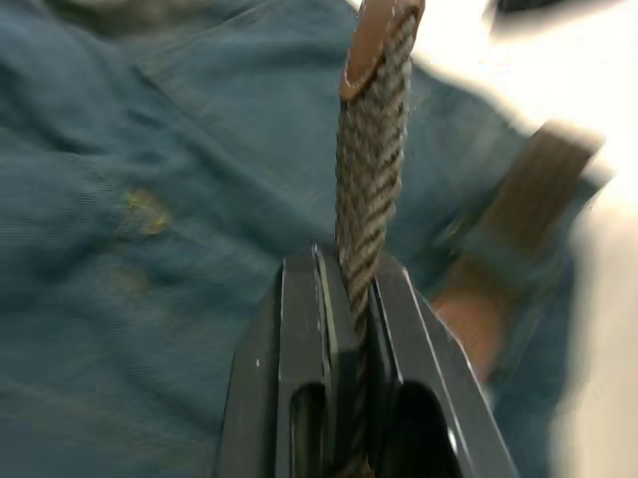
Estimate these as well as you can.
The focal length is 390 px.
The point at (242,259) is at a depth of 18 centimetres.
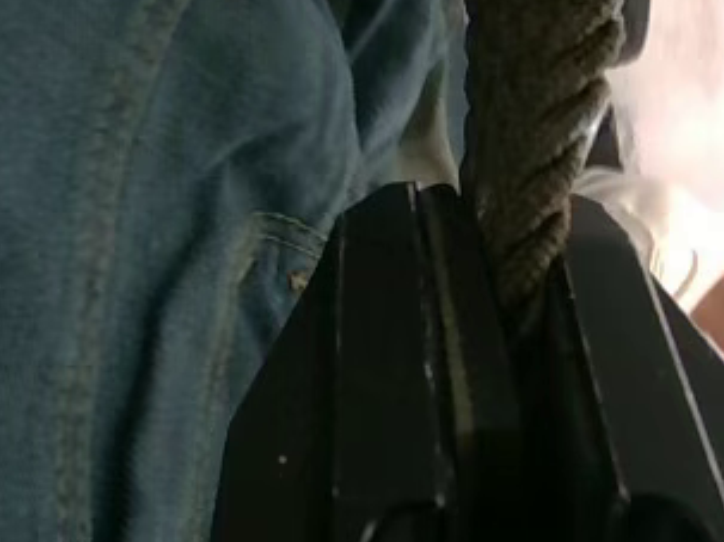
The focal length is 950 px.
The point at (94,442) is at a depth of 17 centimetres.
